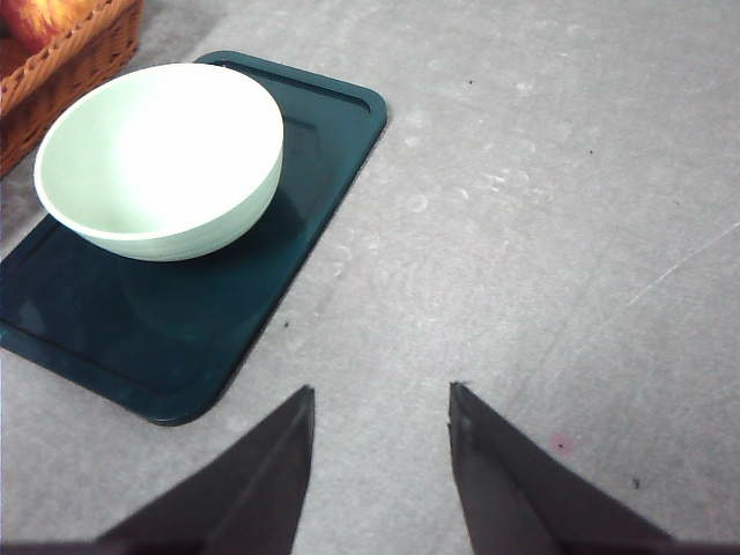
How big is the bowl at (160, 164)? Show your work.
True size ~ 13.1 cm
Edges: (36, 162), (281, 162)
Size in the image = 281 - 36 = 245 px
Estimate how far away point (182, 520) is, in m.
0.071
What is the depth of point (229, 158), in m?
0.336
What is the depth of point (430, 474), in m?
0.254
